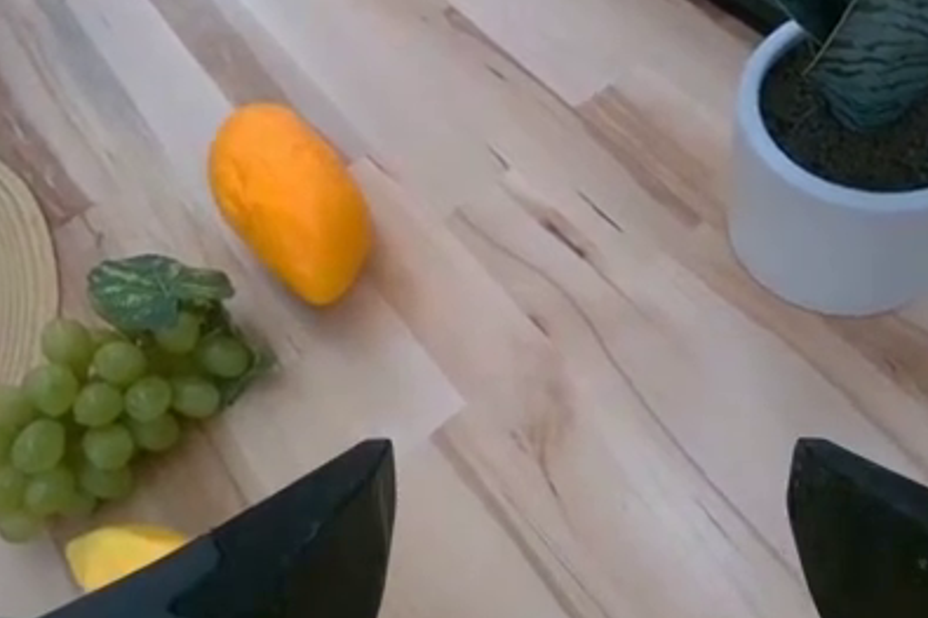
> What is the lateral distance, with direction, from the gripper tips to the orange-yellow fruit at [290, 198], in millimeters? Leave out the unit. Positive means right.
-109
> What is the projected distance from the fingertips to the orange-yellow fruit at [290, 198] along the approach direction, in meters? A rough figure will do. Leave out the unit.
0.22
